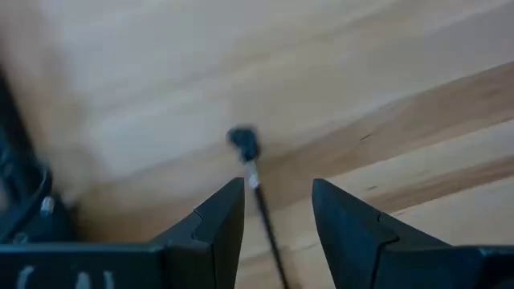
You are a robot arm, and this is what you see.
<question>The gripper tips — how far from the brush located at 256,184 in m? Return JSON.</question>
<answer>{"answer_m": 0.112}</answer>
